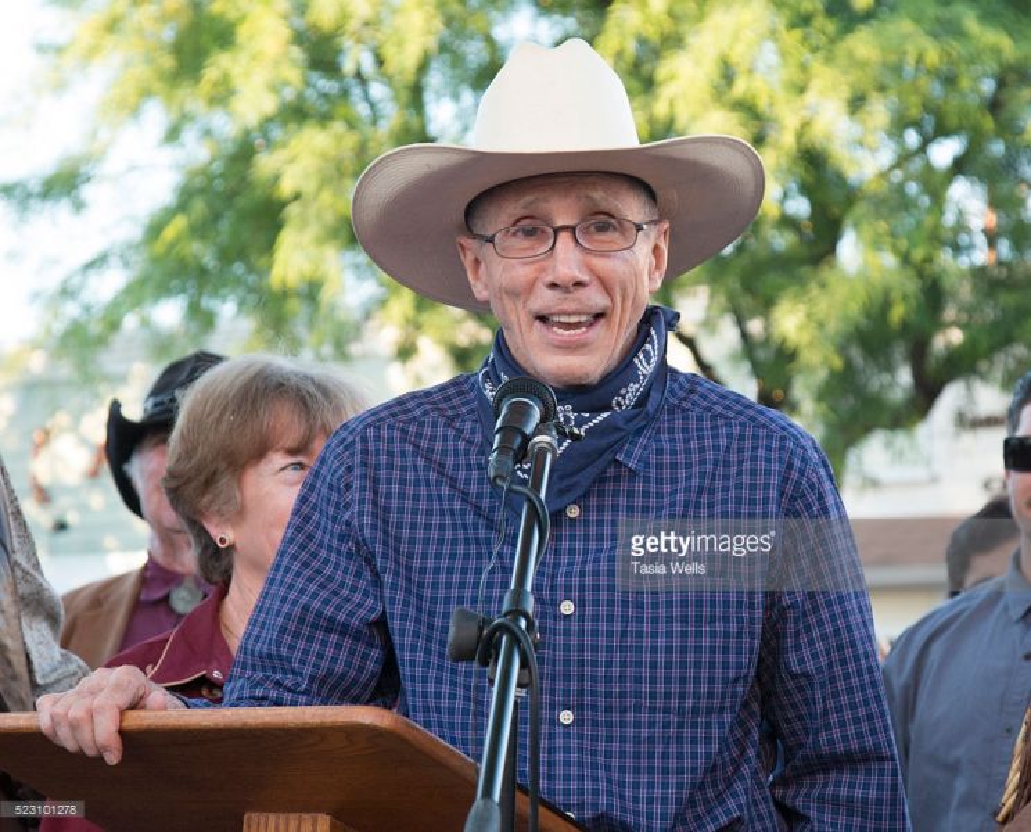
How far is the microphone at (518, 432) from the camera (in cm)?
266.2
